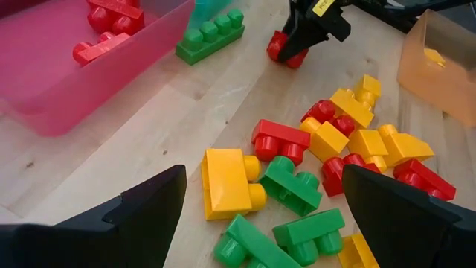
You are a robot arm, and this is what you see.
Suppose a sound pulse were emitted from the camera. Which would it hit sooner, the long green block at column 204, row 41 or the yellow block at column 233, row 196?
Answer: the yellow block
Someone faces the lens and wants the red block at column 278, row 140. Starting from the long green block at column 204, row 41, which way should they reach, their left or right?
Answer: left
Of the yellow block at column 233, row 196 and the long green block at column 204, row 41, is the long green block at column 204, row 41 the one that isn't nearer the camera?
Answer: yes
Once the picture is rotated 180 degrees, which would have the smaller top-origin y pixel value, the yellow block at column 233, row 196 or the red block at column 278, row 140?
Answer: the yellow block
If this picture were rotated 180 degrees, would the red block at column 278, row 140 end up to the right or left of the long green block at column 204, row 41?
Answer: left
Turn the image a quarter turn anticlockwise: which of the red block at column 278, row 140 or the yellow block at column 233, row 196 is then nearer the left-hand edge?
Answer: the red block
